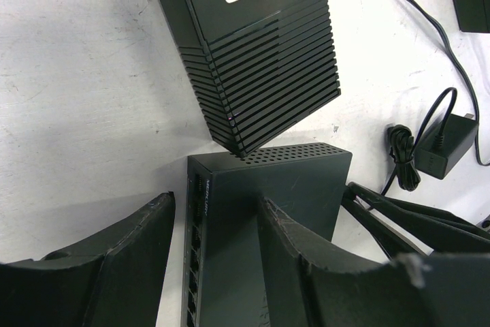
The gripper needs to line up with the small adapter near (439, 152); what side-to-side move does that take?
Answer: 18.5 centimeters right.
How far to the side of the end effector does the ribbed black box near (254, 43) lie?
Answer: 1.7 centimeters right.
In the direction the gripper is pointing, how far off is the small adapter near (439, 152)?
Answer: Approx. 8.5 centimeters.
How far does the ribbed black box near (254, 43) lie from the point of view of this shot?
Answer: Approx. 11.8 centimeters.
